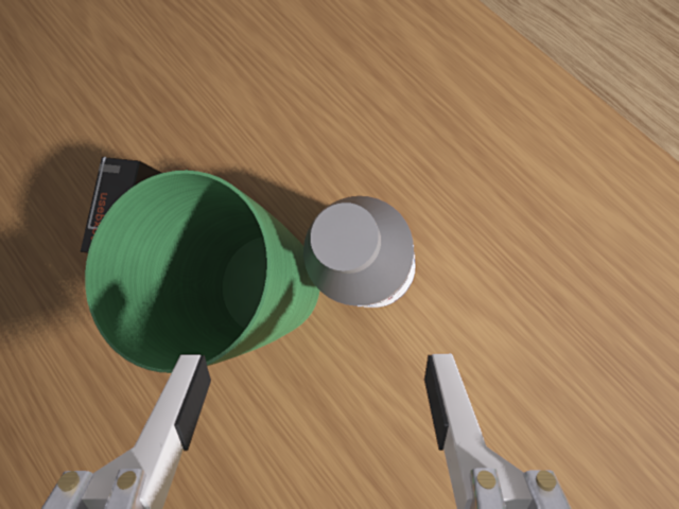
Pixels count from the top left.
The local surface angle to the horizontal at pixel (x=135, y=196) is 88 deg.
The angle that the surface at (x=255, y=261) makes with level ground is 0 deg.
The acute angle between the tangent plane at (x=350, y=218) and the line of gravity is 90 deg.
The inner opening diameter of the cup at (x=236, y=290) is 9.1 centimetres.
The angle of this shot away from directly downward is 13 deg.
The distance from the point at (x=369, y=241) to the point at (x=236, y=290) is 17.0 centimetres.
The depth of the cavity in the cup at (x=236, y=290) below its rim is 12.4 centimetres.
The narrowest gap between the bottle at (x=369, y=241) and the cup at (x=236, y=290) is 0.5 centimetres.
